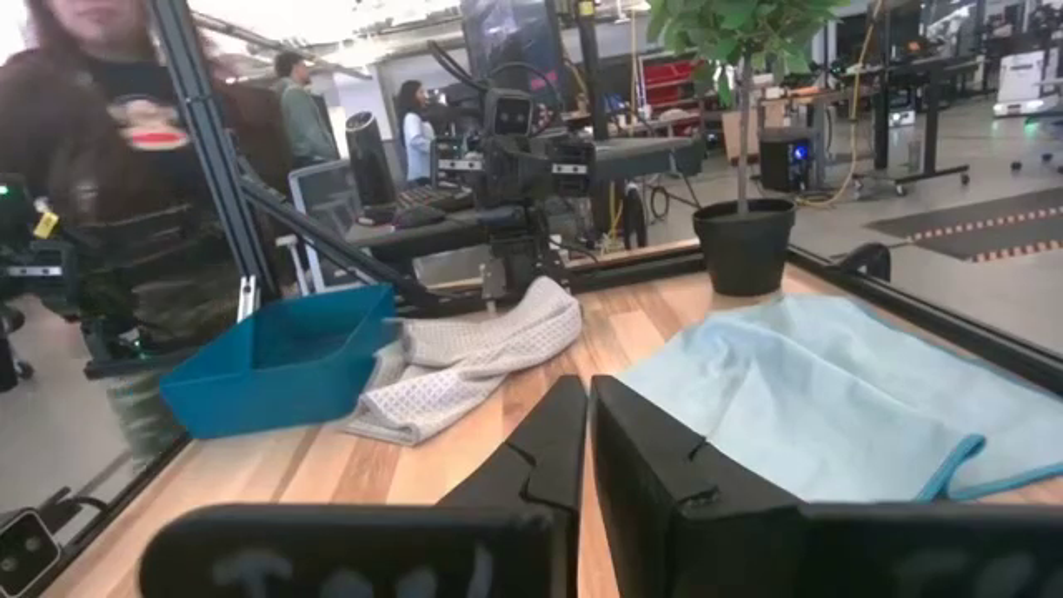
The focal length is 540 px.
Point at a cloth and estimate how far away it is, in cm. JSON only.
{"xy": [416, 389], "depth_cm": 51.1}
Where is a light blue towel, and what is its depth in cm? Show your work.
Pixel: (866, 417)
Endpoints: (682, 332), (1012, 487)
Span in pixels = √((1012 − 682)² + (487 − 332)²) = 365 px
Real span ≈ 27.2 cm
Distance from the camera = focal length × real span ÷ span in pixels = 540 × 27.2 ÷ 365 = 40.2 cm
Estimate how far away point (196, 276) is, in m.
0.819
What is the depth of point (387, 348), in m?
0.609
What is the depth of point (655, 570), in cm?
6.6
